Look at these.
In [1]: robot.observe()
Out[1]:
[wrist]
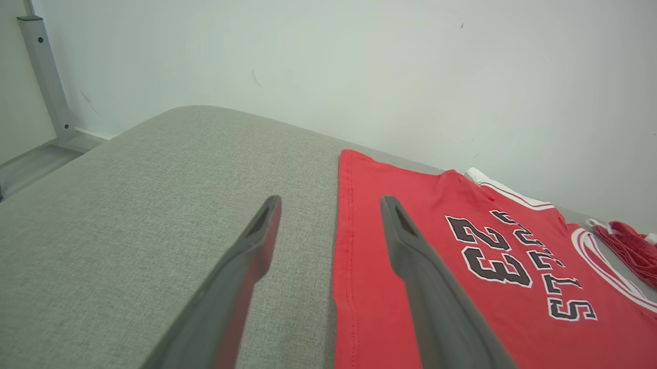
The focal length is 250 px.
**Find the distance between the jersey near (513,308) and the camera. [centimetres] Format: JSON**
{"estimate_cm": 21.7}

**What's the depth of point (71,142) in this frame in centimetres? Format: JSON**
{"estimate_cm": 62.4}

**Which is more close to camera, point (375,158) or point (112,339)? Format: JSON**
{"estimate": "point (112,339)"}

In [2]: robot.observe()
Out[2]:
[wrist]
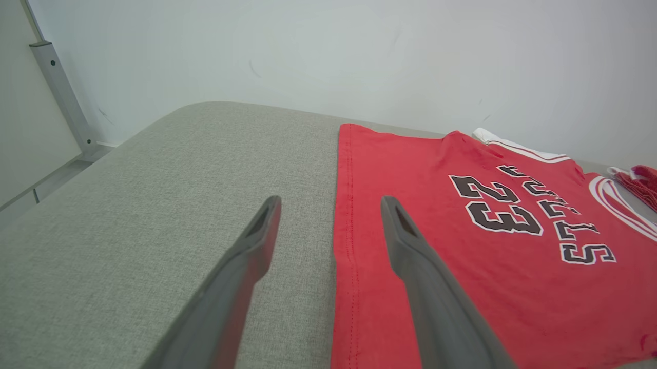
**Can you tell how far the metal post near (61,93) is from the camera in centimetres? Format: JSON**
{"estimate_cm": 56.9}

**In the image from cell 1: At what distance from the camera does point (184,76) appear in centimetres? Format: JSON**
{"estimate_cm": 56.4}

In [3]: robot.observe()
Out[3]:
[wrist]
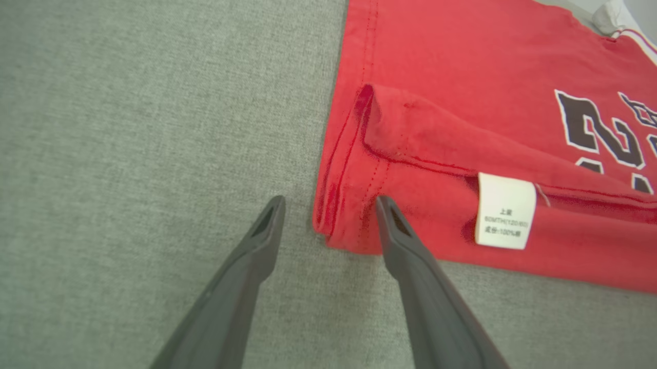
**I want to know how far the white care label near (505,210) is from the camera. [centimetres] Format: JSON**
{"estimate_cm": 9.9}

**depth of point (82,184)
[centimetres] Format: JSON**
{"estimate_cm": 8.4}

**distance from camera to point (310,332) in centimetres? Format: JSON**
{"estimate_cm": 9.1}

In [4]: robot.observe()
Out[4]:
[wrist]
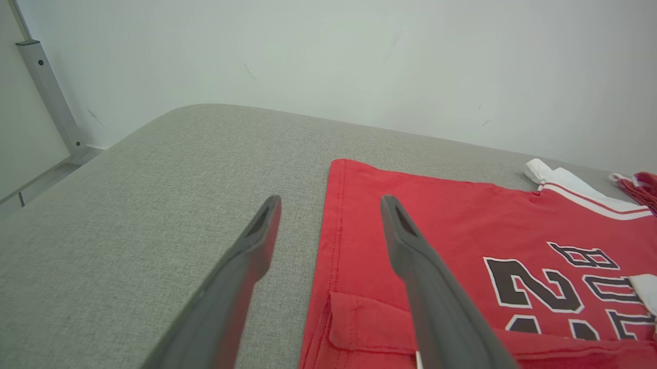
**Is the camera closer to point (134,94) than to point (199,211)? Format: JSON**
{"estimate": false}

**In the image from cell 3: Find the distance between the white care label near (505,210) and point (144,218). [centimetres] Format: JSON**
{"estimate_cm": 13.7}

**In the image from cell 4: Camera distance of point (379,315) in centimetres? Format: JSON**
{"estimate_cm": 15.6}

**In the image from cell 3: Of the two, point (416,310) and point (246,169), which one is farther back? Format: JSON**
{"estimate": "point (246,169)"}

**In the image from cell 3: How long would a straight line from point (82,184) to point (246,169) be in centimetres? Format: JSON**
{"estimate_cm": 5.6}

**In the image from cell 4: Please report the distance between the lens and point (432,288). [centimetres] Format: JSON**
{"estimate_cm": 6.5}

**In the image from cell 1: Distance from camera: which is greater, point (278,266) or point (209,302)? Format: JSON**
{"estimate": "point (278,266)"}

